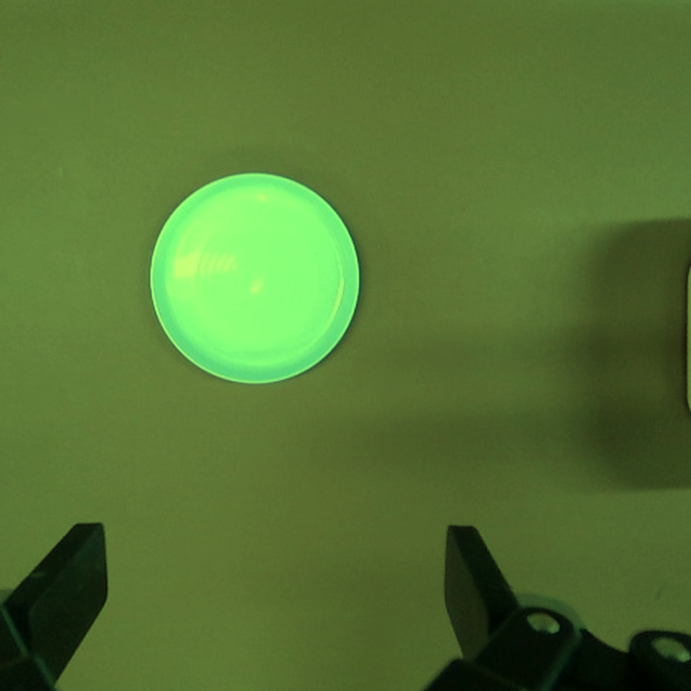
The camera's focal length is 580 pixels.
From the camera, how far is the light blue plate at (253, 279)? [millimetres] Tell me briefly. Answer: It's roughly 527 millimeters from the lens.
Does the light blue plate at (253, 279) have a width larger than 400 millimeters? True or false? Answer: false
